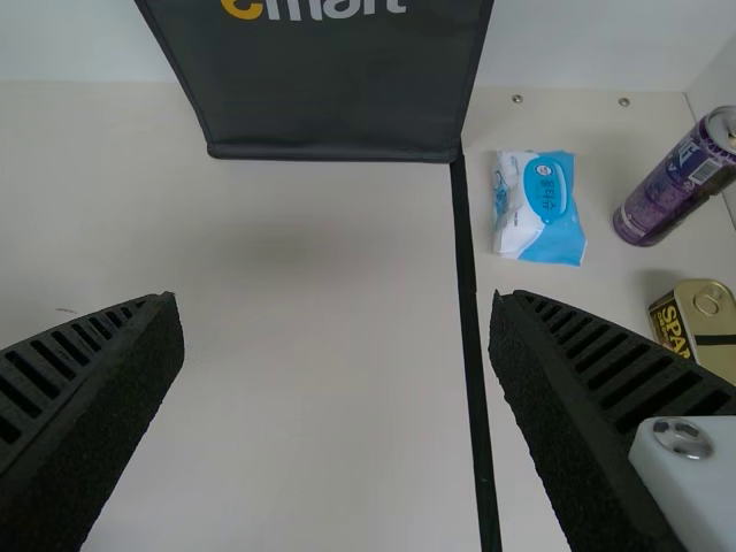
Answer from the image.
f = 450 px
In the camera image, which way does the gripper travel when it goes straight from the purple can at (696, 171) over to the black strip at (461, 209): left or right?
Left

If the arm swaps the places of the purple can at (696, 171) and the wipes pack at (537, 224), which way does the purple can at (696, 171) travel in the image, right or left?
Left

